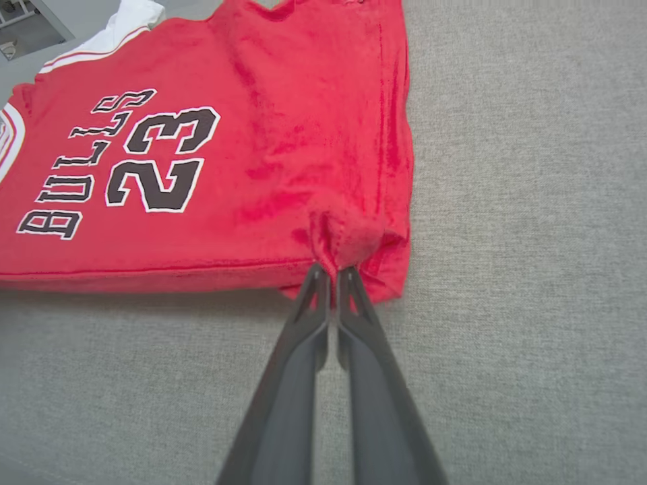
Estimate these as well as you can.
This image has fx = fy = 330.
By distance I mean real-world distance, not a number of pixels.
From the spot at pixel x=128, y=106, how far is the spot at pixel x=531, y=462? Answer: They're about 36.4 cm apart.
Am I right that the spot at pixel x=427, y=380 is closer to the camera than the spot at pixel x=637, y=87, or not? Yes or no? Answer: yes
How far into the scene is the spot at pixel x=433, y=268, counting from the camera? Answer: Approximately 16.8 cm.
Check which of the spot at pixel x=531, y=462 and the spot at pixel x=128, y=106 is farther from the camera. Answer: The spot at pixel x=128, y=106, by depth.
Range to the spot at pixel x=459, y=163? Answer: It's about 18.7 cm away.
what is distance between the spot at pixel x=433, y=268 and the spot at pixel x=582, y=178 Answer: Around 9.0 cm, point to point.
